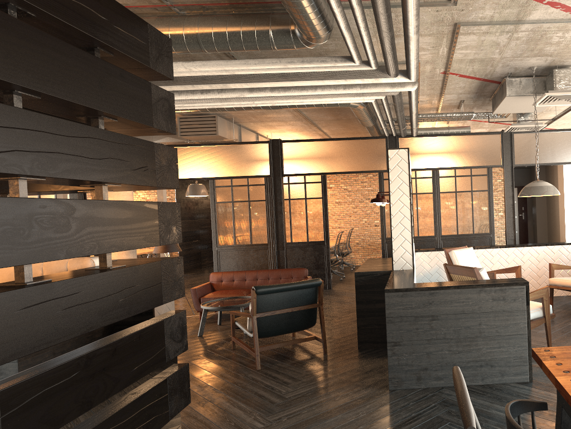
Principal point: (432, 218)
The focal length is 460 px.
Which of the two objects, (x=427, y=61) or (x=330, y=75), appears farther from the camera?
(x=427, y=61)

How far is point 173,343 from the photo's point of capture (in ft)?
10.3

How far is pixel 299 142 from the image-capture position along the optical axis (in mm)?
7862

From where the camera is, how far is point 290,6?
9.53ft

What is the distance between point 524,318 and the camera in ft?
12.5

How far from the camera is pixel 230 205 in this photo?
29.1 ft

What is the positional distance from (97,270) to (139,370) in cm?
64

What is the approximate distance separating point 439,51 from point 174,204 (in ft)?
9.75

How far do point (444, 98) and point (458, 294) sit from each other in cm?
397

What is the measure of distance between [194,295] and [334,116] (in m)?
3.55

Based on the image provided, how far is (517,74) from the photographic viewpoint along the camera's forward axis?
19.1 ft

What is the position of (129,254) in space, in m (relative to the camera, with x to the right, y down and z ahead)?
(-4.62, 0.54, 7.08)

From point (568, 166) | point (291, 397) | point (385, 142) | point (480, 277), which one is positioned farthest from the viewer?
point (568, 166)

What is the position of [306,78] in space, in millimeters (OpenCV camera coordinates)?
(-1165, -1297, 4284)

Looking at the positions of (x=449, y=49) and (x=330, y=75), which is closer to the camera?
(x=330, y=75)

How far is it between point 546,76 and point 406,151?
7.23 ft

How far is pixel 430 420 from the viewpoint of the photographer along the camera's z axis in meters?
3.20

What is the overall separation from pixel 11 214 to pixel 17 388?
0.72m

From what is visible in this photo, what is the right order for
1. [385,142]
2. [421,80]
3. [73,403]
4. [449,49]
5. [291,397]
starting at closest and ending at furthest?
[73,403], [291,397], [449,49], [421,80], [385,142]

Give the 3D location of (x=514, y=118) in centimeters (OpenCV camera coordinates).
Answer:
(137, -167, 772)

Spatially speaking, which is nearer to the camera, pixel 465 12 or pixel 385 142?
pixel 465 12

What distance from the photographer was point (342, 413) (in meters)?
3.38

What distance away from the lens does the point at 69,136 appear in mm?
2284
